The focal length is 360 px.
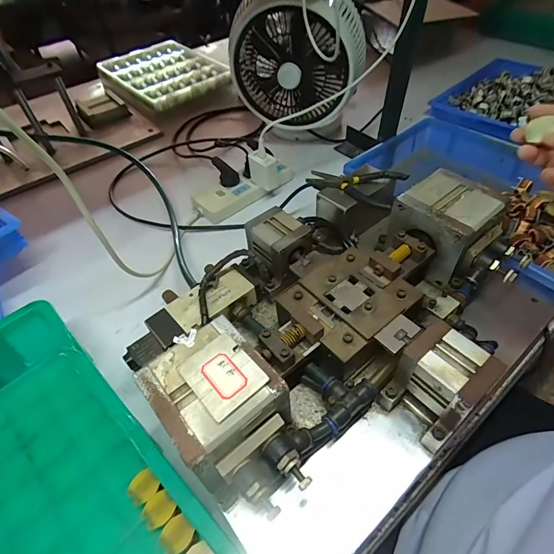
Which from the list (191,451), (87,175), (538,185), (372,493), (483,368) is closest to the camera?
(191,451)

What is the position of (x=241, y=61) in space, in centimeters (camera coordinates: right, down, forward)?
(-6.5, -39.1, 66.3)

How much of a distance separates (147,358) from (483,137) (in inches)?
26.65

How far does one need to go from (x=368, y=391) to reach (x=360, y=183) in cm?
27.7

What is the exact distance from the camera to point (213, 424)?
26.4 centimetres

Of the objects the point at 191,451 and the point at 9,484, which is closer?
the point at 191,451

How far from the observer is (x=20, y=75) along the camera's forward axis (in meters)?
0.70

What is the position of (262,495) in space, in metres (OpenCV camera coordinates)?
(-0.010, 0.162, 0.271)

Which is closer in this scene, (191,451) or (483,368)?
(191,451)

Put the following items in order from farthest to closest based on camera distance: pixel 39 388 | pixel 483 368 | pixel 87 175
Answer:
pixel 87 175
pixel 39 388
pixel 483 368

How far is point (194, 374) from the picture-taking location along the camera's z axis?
0.939 ft

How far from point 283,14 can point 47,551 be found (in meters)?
0.73

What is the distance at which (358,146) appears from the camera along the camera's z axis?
74.0 cm

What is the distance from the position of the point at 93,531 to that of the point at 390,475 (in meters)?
0.35

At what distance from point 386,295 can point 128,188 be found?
57.4 centimetres

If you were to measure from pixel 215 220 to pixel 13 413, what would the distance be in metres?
0.38

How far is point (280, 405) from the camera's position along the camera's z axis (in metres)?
0.30

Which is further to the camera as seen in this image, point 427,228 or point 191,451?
point 427,228

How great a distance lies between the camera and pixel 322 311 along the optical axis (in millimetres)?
370

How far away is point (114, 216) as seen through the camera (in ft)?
2.12

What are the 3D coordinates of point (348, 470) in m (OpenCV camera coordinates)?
(0.095, 0.257, 0.484)

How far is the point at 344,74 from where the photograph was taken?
62.5 centimetres

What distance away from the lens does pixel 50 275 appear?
570 millimetres
